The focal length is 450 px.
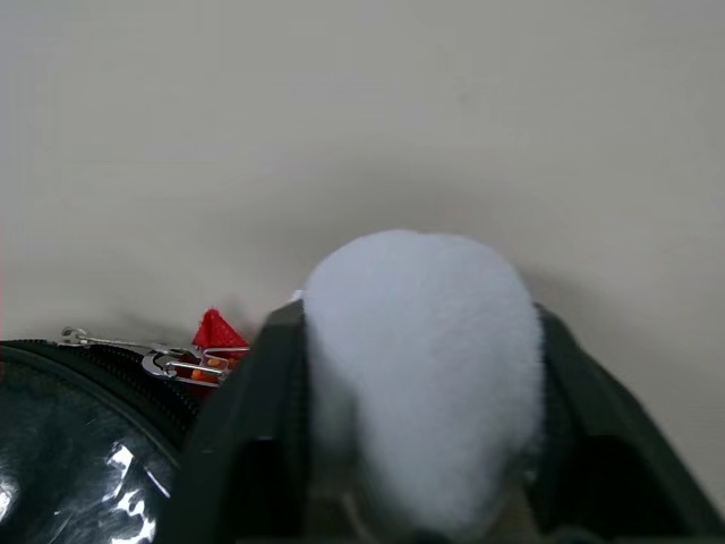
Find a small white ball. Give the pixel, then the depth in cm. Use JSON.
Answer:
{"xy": [425, 341], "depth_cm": 6.8}

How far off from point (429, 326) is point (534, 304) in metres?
0.02

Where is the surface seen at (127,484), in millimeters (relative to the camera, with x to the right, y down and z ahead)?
(-52, 48, 101)

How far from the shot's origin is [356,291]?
0.253 feet

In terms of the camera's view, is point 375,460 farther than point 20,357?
No

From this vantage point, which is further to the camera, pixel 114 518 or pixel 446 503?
pixel 114 518

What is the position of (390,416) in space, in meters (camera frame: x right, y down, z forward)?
(0.005, 0.022, 0.067)

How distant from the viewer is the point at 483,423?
0.07 meters

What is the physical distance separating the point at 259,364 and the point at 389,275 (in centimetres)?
2.5

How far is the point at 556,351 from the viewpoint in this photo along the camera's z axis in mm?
70

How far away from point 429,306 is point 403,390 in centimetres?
1.3

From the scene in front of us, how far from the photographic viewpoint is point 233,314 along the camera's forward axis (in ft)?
0.40

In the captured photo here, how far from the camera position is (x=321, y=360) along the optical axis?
75 millimetres

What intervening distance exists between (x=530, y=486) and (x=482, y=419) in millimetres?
16

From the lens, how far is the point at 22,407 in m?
0.10

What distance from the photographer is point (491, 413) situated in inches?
2.62

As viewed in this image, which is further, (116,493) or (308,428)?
(116,493)

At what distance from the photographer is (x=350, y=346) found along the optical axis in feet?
0.24
